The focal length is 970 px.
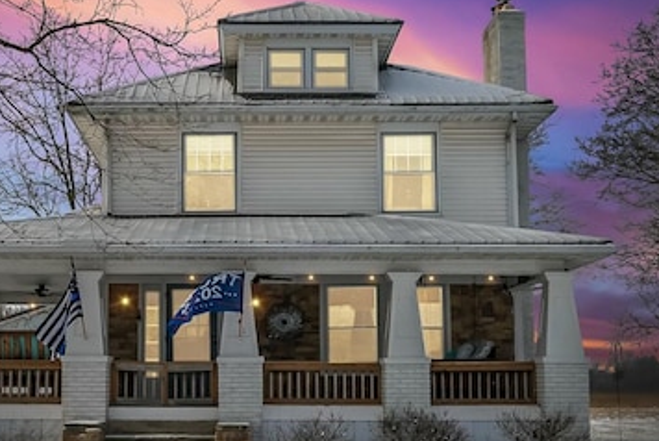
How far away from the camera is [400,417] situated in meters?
16.1

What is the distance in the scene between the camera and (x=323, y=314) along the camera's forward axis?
19.2 meters

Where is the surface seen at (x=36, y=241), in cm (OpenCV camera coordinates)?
(-487, 35, 1579)

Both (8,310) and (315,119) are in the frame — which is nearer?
(315,119)

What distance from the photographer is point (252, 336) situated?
16282 millimetres

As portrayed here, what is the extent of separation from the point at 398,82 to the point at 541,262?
19.8 feet

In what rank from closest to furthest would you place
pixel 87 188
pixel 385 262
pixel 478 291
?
pixel 385 262 < pixel 478 291 < pixel 87 188

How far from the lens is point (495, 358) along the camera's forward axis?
19.0 metres

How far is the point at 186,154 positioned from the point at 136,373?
14.8ft

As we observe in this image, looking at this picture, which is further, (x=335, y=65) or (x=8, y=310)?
(x=8, y=310)

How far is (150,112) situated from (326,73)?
3.83 meters

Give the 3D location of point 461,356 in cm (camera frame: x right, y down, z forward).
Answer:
(251, 260, 1870)

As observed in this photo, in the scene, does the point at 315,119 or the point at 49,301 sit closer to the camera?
the point at 315,119

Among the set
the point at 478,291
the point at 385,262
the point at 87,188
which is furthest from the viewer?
the point at 87,188

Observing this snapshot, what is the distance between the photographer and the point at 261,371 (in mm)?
16130

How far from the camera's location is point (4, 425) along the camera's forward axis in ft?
51.8

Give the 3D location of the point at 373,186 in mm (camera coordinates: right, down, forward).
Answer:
(863, -688, 19593)

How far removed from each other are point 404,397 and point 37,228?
708 centimetres

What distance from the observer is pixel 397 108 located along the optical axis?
763 inches

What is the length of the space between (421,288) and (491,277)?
173cm

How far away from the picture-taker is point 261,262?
54.4ft

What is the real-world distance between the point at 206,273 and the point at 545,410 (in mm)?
6200

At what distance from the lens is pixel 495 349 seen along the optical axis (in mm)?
19025
